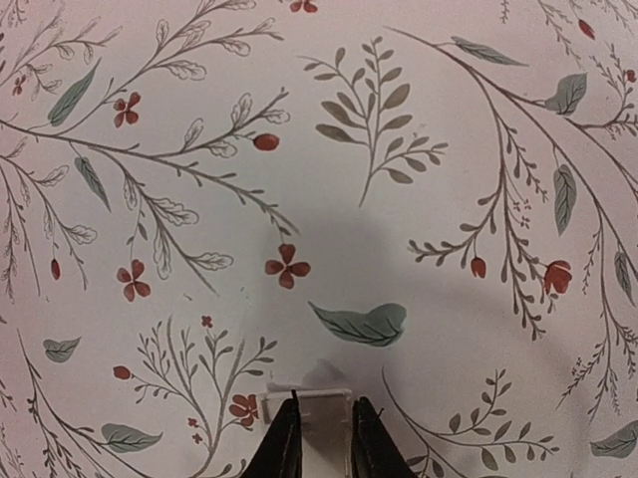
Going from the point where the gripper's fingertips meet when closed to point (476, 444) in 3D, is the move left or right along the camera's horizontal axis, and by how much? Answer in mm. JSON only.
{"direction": "right", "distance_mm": 52}

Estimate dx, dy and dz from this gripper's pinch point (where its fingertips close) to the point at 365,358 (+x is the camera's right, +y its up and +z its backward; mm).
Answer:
(12, 16, -3)

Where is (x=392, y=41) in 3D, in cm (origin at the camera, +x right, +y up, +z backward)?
(2.4, 6.5, -9.8)

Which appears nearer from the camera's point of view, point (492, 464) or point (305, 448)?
point (305, 448)

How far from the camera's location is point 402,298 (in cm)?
9.6

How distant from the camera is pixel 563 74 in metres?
0.093

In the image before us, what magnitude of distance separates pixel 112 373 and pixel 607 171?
197 mm

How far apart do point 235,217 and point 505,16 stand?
0.122 metres

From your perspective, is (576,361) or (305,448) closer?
(305,448)

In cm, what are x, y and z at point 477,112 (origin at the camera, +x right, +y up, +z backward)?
(5.0, 4.0, -9.6)

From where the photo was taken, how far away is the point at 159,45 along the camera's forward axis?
0.105 m

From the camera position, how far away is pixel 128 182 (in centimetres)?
10.5

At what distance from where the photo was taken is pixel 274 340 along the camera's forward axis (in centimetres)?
9.9

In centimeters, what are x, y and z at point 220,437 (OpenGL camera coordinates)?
(-3.4, -6.9, -10.0)

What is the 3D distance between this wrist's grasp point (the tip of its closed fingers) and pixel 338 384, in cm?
0.9

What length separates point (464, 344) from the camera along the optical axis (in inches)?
3.72

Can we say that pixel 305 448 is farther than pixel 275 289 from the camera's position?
No

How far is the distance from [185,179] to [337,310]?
0.206 feet

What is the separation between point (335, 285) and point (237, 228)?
0.111 feet

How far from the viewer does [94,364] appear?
10.4 cm

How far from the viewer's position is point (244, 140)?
101mm

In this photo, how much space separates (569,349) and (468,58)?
105mm

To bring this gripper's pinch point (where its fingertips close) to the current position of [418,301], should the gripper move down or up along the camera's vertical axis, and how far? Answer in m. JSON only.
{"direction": "up", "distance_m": 0.033}

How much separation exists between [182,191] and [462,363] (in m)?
0.104

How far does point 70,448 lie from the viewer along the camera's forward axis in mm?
105
